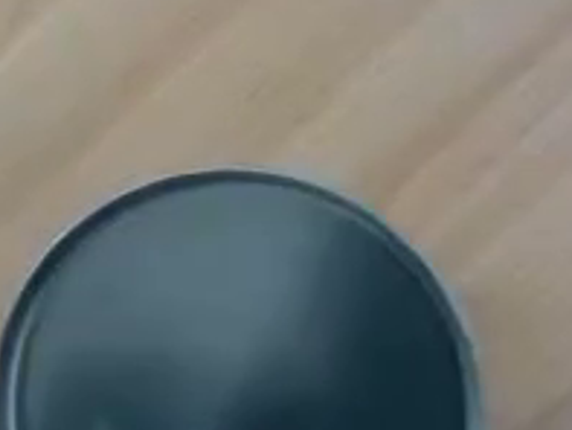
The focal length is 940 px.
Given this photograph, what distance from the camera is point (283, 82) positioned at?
9.07 inches

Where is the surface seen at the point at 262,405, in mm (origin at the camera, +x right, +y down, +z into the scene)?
(-3, 25, 125)

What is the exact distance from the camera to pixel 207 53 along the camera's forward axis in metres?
0.23

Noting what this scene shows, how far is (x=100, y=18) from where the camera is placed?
23.7cm

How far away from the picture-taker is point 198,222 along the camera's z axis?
0.424 ft

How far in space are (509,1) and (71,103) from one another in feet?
0.35

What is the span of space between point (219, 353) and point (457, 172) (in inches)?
4.43

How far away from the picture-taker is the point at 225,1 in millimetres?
234

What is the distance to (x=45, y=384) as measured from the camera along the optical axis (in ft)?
0.42

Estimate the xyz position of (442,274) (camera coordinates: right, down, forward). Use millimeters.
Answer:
(35, 14, 222)

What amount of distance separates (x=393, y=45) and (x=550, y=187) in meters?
0.05

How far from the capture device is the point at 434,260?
0.22m

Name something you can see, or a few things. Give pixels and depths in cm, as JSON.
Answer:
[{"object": "can", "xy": [242, 373], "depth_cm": 12.5}]

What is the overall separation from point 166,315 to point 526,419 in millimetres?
120

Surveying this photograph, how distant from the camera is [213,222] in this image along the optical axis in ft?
0.42
